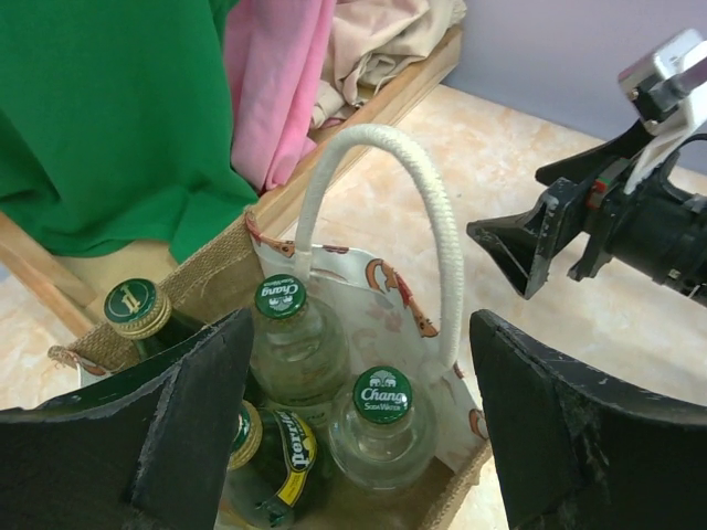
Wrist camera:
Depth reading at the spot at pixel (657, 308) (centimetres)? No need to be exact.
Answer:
39 cm.
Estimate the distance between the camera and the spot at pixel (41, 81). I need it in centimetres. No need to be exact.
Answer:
29 cm.
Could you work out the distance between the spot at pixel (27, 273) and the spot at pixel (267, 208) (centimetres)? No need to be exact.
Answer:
22 cm.
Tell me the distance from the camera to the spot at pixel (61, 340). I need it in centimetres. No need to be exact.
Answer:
40 cm.
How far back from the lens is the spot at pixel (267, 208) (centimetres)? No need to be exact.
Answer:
41 cm.
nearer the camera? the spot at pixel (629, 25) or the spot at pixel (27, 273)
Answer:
The spot at pixel (27, 273).
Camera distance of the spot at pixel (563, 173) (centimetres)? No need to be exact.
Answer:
36 cm.
